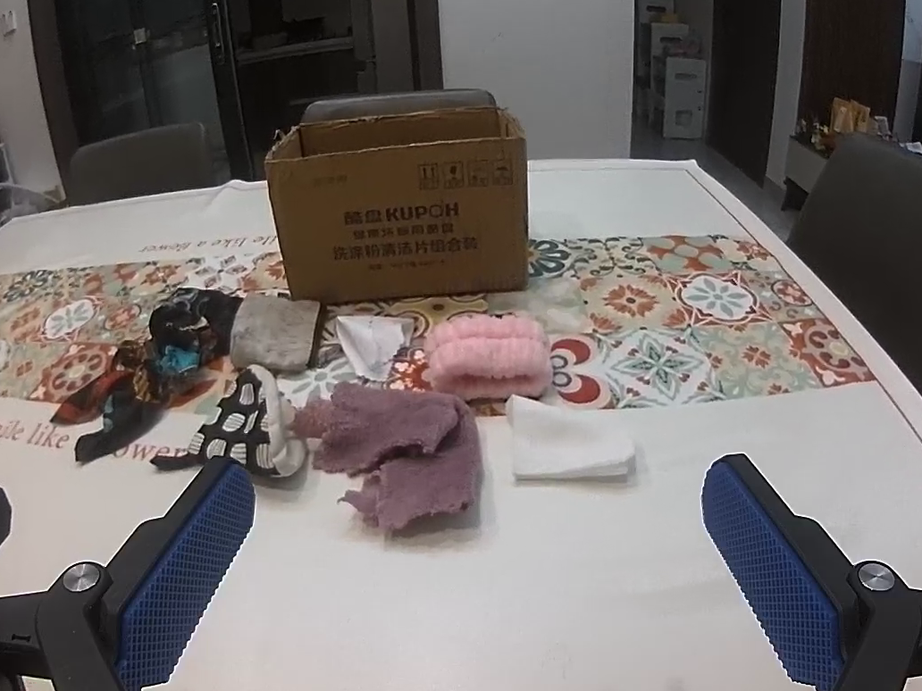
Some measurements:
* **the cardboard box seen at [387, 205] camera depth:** 18.7 inches
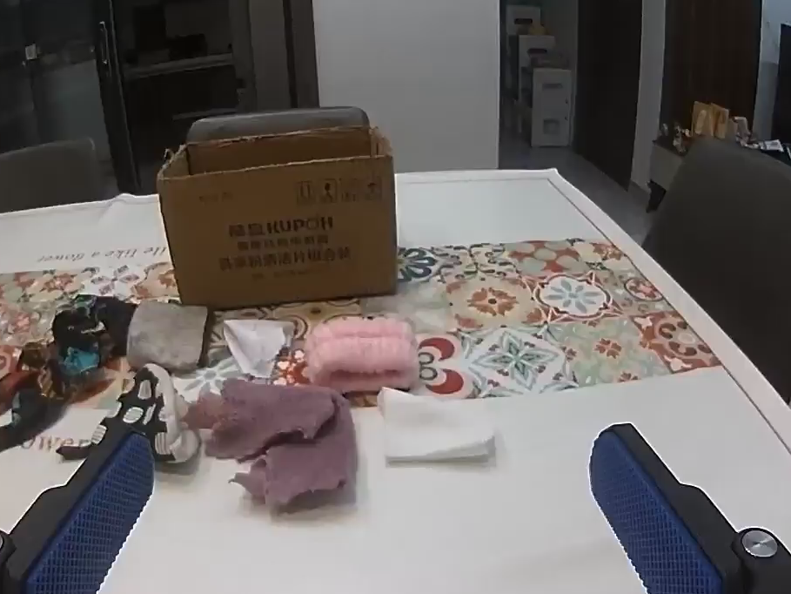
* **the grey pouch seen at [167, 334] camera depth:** 19.2 inches
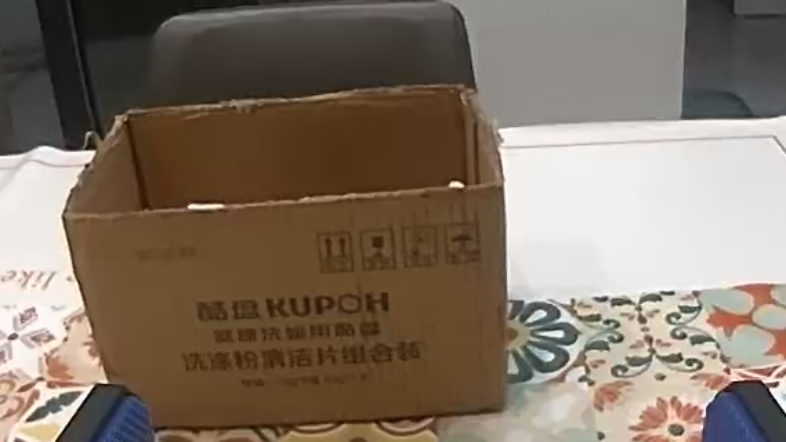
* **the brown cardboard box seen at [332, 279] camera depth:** 17.1 inches
